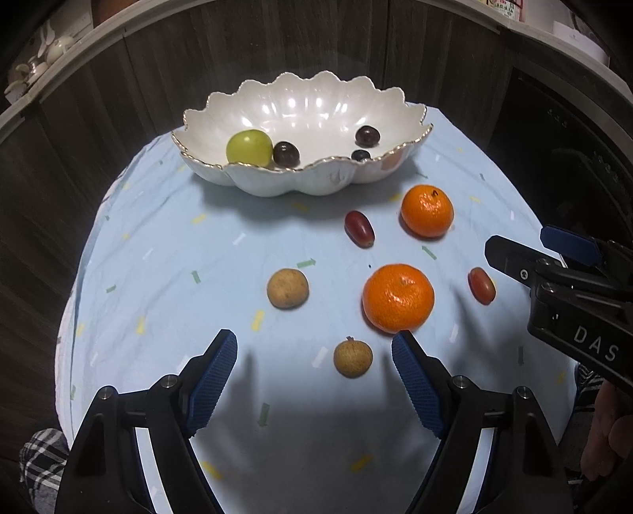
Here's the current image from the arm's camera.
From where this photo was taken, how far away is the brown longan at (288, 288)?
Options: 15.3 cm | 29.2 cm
15.3 cm
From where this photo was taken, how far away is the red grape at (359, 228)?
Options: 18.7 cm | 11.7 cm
18.7 cm
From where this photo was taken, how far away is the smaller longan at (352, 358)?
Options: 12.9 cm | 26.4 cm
12.9 cm
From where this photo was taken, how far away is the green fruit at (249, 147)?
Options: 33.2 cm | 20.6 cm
20.6 cm
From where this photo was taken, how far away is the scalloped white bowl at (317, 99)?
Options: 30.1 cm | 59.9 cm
30.1 cm
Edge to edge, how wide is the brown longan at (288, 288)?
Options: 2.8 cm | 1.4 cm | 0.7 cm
2.8 cm
